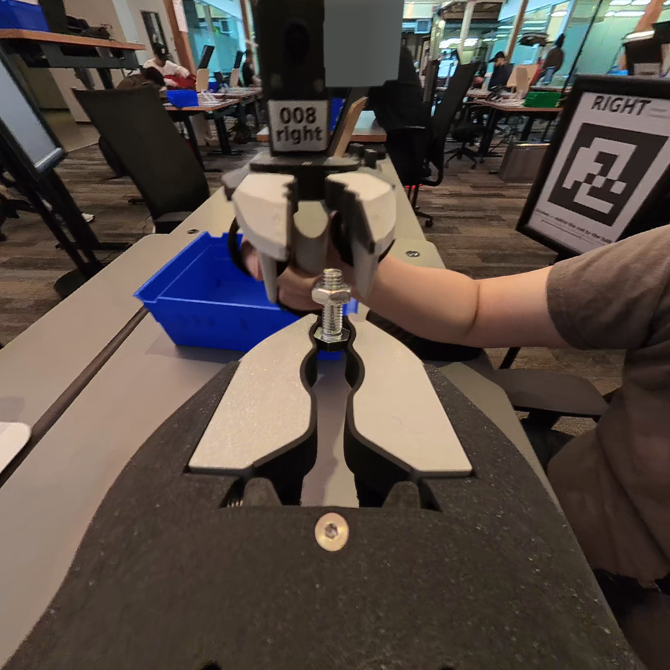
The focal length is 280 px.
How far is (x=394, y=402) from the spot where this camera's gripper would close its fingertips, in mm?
71

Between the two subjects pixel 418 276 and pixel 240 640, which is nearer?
pixel 240 640

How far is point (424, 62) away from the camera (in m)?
2.203

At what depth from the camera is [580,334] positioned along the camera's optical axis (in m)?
0.307

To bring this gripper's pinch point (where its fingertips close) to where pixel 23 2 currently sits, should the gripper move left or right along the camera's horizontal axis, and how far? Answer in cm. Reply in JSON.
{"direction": "left", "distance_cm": 152.3}

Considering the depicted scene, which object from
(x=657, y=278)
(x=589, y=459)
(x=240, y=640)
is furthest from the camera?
(x=589, y=459)

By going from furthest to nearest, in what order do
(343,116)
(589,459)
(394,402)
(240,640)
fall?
(343,116)
(589,459)
(394,402)
(240,640)

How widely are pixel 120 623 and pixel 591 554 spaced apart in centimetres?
45.3

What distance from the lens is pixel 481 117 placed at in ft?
13.574

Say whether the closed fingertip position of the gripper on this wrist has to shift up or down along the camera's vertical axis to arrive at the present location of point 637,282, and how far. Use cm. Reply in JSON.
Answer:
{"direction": "up", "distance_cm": 4.1}

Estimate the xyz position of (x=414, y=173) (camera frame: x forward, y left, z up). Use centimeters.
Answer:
(193.6, -54.9, 110.9)

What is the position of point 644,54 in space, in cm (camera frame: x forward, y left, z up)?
(179.4, -197.4, 178.7)

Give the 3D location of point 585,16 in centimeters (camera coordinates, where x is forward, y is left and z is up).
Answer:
(448.1, -399.7, 507.1)

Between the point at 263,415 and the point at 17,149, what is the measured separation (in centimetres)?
93.6

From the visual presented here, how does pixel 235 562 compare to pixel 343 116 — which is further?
pixel 343 116

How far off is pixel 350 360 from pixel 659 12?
24.335ft

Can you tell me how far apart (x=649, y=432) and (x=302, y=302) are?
360 millimetres

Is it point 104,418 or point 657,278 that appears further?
point 104,418

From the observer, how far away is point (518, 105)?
10.929 feet

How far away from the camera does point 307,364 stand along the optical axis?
0.316 feet

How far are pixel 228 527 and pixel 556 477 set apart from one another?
50.0cm

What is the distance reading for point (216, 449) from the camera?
0.067 meters

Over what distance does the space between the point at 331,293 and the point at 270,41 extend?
6.54 inches

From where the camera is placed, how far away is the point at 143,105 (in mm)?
1173

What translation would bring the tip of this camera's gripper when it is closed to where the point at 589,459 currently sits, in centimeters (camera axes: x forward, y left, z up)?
(20.6, -31.8, -16.3)

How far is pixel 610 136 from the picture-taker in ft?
1.709

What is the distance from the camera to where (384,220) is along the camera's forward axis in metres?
0.111
